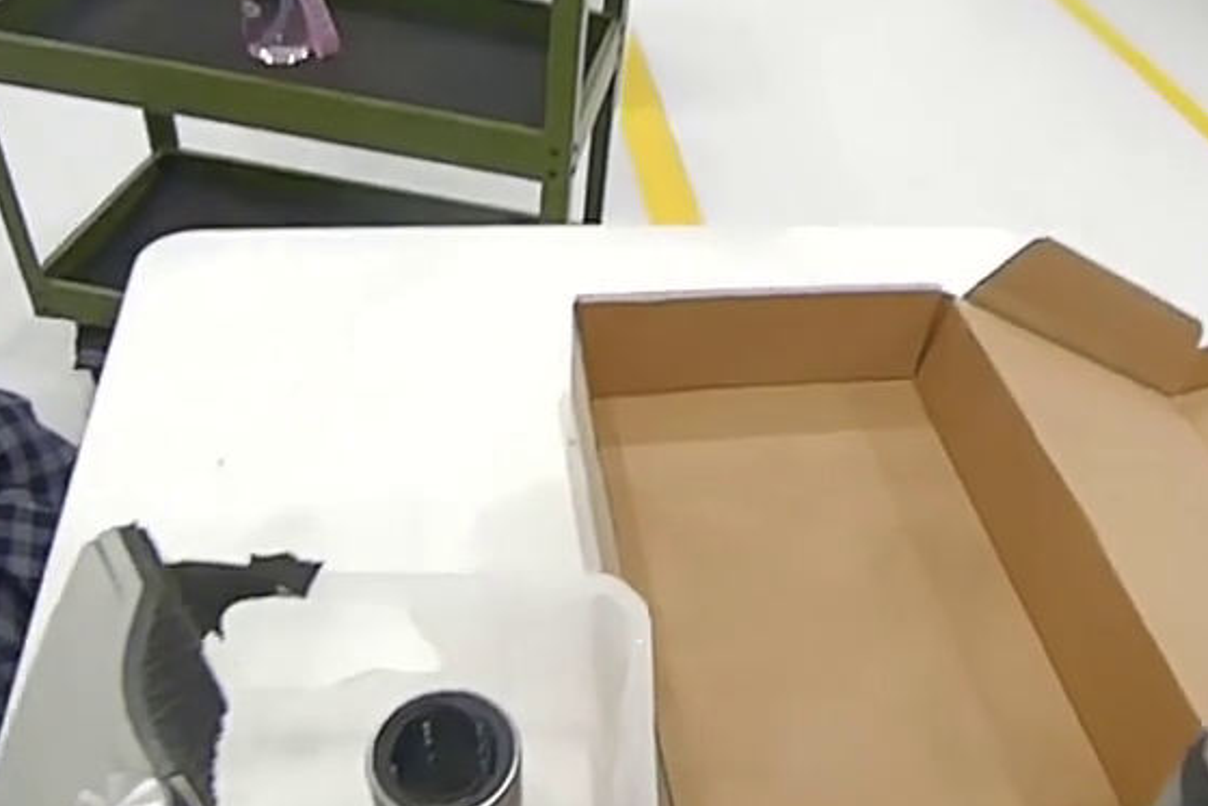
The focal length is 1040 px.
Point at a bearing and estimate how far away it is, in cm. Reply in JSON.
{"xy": [444, 766], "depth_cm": 36.4}
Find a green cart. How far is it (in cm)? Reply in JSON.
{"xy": [282, 109], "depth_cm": 102.1}
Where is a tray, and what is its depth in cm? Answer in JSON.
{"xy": [552, 657], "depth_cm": 39.2}
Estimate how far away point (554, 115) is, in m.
1.024
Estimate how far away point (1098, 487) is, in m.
0.495
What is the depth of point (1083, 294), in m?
0.596
